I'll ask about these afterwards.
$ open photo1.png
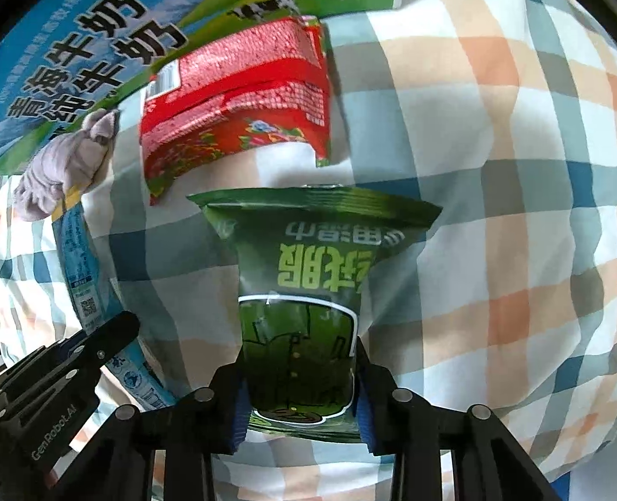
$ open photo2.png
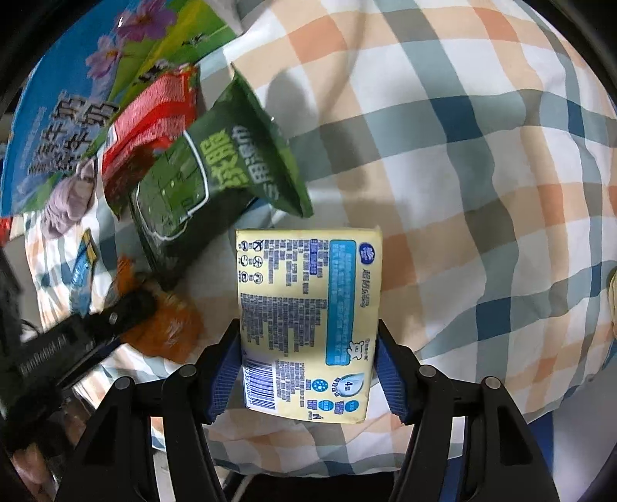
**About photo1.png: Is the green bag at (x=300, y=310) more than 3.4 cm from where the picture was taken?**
yes

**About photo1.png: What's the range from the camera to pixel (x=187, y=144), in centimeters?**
~12.5 cm

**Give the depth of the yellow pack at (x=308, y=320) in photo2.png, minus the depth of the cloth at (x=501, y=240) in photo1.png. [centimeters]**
-2.2 cm

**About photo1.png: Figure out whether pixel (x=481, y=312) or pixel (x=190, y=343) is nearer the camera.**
pixel (x=481, y=312)

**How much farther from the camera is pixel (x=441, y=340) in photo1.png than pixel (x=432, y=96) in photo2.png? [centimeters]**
3.6 cm

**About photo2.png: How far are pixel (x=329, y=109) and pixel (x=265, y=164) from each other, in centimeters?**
~5.5 cm

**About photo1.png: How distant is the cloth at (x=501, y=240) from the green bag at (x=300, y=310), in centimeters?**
~11.0 cm

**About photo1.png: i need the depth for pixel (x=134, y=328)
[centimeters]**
~14.0 cm

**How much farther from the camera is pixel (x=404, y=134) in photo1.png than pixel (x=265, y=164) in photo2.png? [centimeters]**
3.7 cm

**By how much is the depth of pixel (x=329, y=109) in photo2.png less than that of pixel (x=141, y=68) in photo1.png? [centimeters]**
2.1 cm

